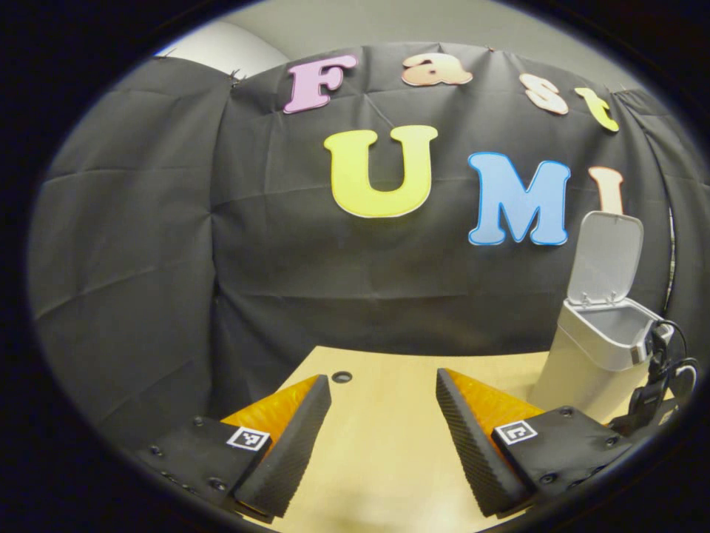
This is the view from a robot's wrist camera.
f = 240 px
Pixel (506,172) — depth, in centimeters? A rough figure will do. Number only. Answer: 56
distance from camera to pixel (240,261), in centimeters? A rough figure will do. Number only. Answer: 83
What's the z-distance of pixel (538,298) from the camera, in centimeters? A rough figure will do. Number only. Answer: 61
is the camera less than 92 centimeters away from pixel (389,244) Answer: yes
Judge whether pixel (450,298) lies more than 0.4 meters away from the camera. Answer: yes
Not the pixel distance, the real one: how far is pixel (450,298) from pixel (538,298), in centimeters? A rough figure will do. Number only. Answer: 32
